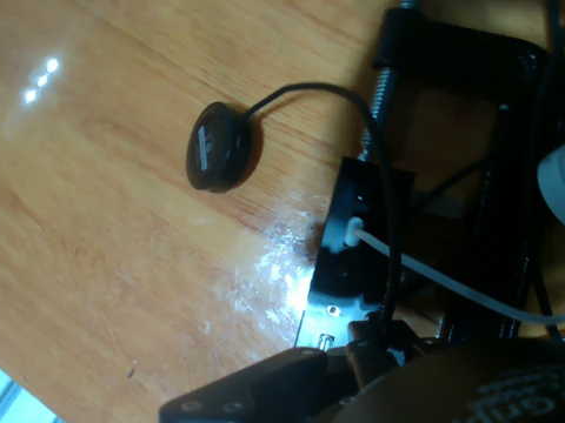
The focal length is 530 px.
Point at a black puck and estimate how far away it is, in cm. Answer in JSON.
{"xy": [218, 154], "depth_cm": 35.3}
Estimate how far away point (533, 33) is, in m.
0.360
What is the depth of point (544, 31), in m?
0.359
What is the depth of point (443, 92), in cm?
36.6
